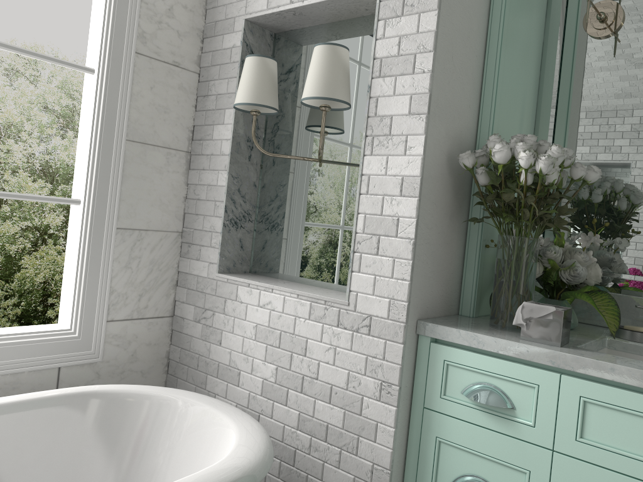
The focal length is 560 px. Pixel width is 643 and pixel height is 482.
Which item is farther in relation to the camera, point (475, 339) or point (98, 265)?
point (98, 265)

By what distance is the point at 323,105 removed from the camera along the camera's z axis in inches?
78.0

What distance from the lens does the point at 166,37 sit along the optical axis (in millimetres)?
2400

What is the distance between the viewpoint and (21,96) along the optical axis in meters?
6.74

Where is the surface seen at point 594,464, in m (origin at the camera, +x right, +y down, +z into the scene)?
(0.72, 0.65, 1.46)

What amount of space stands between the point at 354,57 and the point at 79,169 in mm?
1185

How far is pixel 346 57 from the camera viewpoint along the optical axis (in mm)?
1959

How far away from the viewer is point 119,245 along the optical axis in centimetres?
231

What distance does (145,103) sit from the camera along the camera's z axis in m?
2.35

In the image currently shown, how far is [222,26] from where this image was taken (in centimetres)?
246

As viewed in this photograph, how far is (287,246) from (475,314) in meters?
0.81

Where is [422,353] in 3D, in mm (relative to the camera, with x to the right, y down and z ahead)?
(327, 440, 1806)

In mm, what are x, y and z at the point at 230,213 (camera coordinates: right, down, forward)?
(-389, -17, 2386)

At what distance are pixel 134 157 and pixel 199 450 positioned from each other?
1.19 meters

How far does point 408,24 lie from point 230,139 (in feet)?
2.98

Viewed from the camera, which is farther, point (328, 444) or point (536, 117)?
point (536, 117)

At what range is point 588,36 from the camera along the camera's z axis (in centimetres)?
223

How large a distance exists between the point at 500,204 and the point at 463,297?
397 mm

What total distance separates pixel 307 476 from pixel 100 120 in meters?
1.56

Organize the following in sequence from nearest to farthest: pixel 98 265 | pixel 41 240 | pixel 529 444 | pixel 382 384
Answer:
pixel 529 444 < pixel 382 384 < pixel 98 265 < pixel 41 240

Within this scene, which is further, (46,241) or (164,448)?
(46,241)

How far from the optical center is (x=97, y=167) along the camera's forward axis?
2207 millimetres

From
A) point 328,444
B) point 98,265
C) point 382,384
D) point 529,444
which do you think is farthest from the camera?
point 98,265
